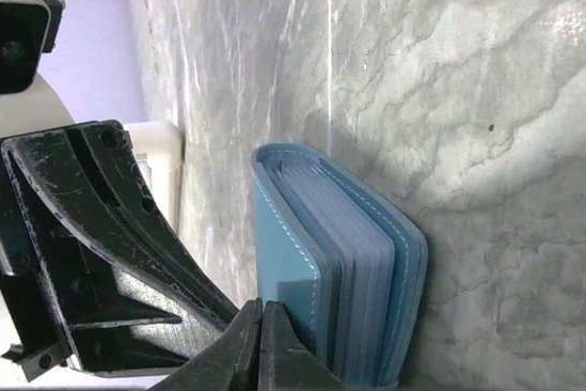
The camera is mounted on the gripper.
- the card holder @ (342, 250) side relative to gripper (left/right): right
- the card holder @ (342, 250) camera range: 11.5 cm
